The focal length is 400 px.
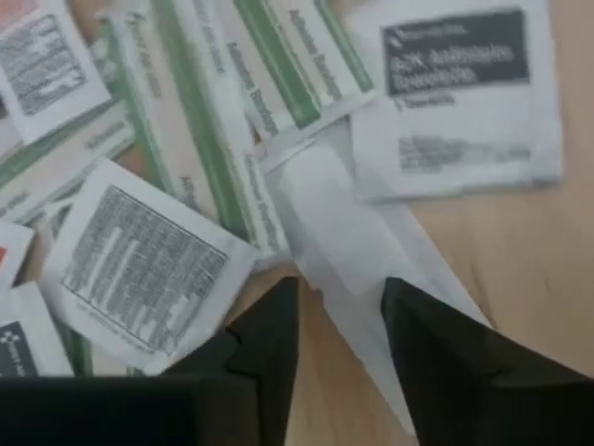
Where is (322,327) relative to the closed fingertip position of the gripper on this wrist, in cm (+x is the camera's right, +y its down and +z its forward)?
(-0.6, 1.0, 0.1)

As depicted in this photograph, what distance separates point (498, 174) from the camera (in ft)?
0.334

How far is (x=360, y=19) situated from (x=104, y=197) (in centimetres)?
8.8

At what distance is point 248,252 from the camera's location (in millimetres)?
111

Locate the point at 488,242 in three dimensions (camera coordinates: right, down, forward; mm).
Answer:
(50, 5, 103)

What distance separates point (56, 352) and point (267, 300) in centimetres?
7.2

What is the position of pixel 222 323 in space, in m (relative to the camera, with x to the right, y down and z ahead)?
(-0.021, 0.028, 0.113)

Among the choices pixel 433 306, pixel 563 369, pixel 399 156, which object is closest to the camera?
pixel 563 369

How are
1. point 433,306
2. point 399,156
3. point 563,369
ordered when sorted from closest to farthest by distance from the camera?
point 563,369, point 433,306, point 399,156

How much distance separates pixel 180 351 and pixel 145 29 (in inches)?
3.67

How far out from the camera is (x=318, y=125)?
0.110 metres

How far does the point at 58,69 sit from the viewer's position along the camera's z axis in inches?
4.79

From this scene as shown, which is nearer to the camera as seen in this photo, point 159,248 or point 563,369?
point 563,369

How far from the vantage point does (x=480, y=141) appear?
0.337ft

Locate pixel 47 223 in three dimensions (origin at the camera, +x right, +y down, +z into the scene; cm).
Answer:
(-7.5, 0.0, 12.1)

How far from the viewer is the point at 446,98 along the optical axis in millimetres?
104

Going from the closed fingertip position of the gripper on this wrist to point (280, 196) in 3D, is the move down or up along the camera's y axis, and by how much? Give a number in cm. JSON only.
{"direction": "up", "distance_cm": 2.6}

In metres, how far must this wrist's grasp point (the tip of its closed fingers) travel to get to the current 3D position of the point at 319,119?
0.047

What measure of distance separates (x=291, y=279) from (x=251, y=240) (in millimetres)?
16

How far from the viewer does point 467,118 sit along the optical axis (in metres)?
0.103

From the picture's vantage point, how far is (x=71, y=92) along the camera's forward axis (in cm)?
12.1

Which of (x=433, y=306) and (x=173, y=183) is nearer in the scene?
(x=433, y=306)

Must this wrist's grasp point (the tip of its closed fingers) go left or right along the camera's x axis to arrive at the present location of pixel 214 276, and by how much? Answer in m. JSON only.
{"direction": "left", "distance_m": 0.036}

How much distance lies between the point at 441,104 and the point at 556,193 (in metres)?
0.037

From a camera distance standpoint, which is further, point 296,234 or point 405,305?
point 296,234

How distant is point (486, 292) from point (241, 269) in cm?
6.5

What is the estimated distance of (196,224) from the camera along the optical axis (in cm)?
11.2
